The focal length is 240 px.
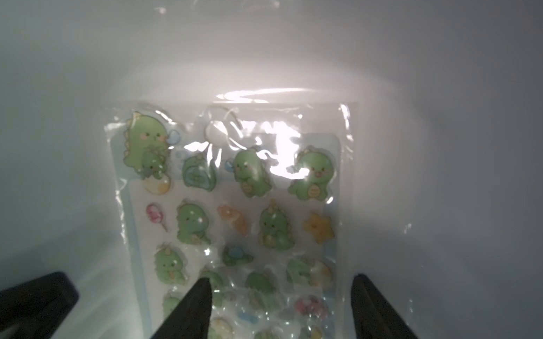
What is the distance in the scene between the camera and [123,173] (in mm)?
107

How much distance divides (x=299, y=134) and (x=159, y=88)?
0.055m

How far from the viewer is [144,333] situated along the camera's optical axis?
14.1cm

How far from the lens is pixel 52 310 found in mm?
80

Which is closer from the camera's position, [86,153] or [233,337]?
[86,153]

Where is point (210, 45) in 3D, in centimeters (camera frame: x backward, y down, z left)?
(-7.6, -3.8, 2.0)

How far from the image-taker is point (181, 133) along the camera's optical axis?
3.76 inches

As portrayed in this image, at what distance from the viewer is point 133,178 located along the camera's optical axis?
107 millimetres

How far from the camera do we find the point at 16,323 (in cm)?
7.3

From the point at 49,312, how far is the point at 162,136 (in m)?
0.065

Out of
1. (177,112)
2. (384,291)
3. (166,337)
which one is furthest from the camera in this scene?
(384,291)

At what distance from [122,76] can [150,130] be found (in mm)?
19

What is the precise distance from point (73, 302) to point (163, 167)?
0.052 m

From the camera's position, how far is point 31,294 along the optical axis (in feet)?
0.251

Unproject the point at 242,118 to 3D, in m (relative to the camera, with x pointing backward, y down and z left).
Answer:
(-0.095, -0.019, 0.012)

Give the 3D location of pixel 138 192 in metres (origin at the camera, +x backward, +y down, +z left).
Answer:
(-0.111, 0.010, 0.062)

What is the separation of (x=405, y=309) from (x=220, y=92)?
13.5cm

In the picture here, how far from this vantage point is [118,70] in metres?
0.081

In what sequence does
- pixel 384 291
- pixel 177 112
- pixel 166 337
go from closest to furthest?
pixel 166 337 < pixel 177 112 < pixel 384 291

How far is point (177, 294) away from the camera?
13.4 cm

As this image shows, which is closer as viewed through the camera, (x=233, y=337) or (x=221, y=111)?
(x=221, y=111)

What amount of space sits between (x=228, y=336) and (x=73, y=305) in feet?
0.254
